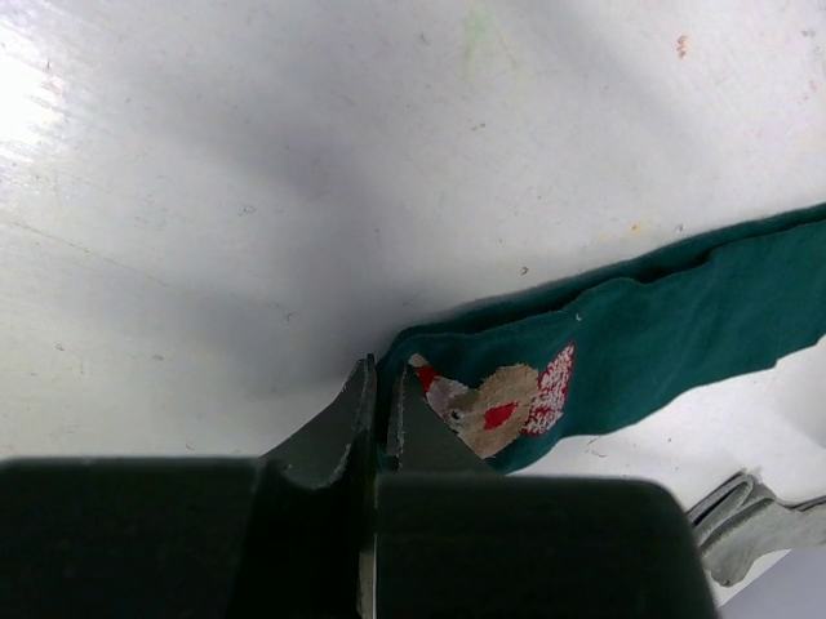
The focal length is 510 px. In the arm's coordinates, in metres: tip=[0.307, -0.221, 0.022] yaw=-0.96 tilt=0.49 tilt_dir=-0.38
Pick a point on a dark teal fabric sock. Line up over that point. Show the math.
Dark teal fabric sock: at (581, 355)
Going straight down, the gripper lands at: (375, 346)
Offset right in the image ~ 0.074 m
Offset up in the image ~ -0.019 m
Image right, in the arm's axes = (cos(yaw), sin(yaw)) = (cos(-0.96), sin(-0.96)) = (0.574, -0.819)
Image up, in the arm's axes = (-sin(yaw), cos(yaw)) = (0.819, 0.574)
Move = offset right * image right + offset up * image up = 0.074 * (0.574, -0.819) + (-0.019) * (0.819, 0.574) = (0.027, -0.072) m
Target = tip + move = (0.307, -0.221) + (0.027, -0.072) = (0.334, -0.293) m
Distance to move = sqrt(0.027**2 + (-0.072)**2) = 0.077 m
Lined up already (within 0.02 m)? 0.077 >= 0.02, so no
